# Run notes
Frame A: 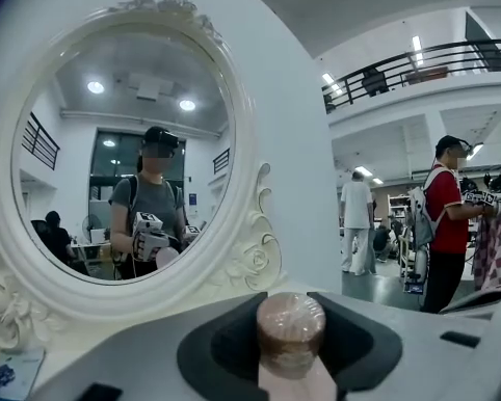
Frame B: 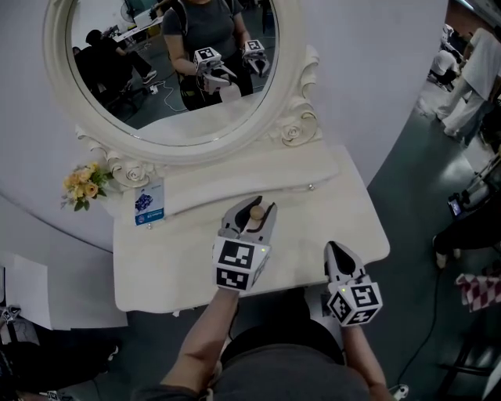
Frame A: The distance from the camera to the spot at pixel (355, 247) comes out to 217.6 centimetres.
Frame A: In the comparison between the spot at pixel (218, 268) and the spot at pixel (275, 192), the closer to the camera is the spot at pixel (218, 268).
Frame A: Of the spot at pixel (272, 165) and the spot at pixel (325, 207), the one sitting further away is the spot at pixel (325, 207).
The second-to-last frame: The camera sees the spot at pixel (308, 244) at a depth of 49.6 centimetres.
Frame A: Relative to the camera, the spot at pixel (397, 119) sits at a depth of 158.8 centimetres.
